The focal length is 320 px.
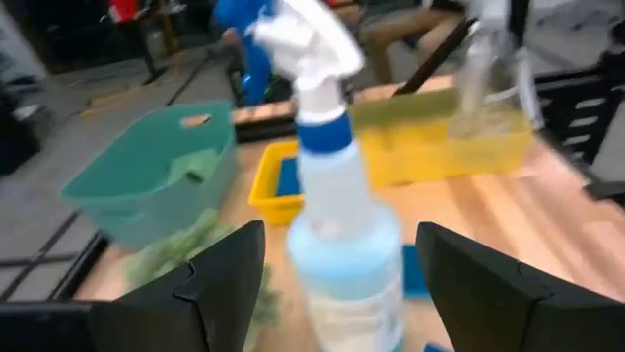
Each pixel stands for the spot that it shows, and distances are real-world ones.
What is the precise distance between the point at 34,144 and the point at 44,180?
0.802m

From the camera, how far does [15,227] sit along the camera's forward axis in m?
2.147

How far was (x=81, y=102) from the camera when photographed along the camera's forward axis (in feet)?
13.583

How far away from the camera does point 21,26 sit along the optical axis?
429.8cm

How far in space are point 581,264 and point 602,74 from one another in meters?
0.500

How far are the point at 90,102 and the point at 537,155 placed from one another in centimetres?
490.6

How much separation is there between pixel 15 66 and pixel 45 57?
408 mm

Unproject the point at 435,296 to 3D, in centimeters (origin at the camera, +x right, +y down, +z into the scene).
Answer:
(3.6, 3.5, 9.2)

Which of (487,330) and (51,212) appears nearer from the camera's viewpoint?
(487,330)

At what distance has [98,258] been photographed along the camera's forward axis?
1.606 ft

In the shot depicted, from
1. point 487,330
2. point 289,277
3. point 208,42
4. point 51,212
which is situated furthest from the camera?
point 208,42

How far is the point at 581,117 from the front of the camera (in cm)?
65.2

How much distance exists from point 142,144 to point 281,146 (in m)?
0.269

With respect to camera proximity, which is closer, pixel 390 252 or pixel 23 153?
pixel 390 252

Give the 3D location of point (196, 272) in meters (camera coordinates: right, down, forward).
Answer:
(-0.025, 0.020, 0.067)

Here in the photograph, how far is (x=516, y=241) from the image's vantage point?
382 millimetres

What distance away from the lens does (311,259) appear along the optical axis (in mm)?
205

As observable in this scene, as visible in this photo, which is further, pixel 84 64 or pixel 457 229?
pixel 84 64

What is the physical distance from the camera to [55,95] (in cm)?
454.6

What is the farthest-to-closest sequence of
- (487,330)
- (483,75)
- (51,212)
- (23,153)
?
(23,153), (51,212), (483,75), (487,330)

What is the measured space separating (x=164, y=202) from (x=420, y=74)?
509mm

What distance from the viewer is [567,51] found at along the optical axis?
2701mm

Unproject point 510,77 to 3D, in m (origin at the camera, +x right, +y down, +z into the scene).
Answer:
(0.270, -0.135, 0.431)
